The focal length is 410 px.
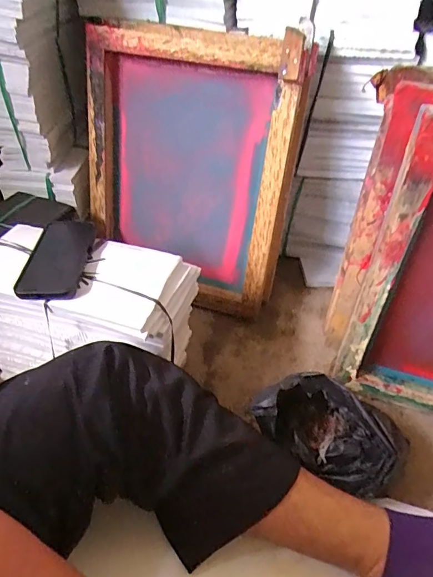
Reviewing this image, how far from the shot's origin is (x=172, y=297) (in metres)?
0.572

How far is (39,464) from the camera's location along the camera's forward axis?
0.451 m

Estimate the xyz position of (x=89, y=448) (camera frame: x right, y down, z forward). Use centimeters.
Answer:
(-14.3, 18.0, 46.5)

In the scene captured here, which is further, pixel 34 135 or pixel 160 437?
pixel 34 135

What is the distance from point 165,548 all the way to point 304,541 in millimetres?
170

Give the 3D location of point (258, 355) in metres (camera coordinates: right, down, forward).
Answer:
(0.078, 0.125, 0.775)

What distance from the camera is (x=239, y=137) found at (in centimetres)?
68.7

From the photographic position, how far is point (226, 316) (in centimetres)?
80.7

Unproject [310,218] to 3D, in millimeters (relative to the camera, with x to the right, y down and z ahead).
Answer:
(196, -146, 861)

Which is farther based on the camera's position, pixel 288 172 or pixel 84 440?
pixel 288 172

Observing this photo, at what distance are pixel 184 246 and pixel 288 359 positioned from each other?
298mm

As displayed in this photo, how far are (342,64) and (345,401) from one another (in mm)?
521

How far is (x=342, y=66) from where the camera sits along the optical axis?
0.657m

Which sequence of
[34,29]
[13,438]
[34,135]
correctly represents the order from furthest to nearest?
[34,135]
[34,29]
[13,438]

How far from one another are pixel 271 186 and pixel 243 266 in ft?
0.547

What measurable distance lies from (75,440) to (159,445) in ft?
0.306

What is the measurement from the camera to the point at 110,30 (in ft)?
2.088

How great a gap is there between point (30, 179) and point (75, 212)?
10.2 cm

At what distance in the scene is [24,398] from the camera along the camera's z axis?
46.8cm

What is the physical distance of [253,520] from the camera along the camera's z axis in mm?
507

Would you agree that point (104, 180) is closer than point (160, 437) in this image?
No

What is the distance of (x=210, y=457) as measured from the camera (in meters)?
0.499

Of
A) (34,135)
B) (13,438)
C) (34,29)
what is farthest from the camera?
(34,135)
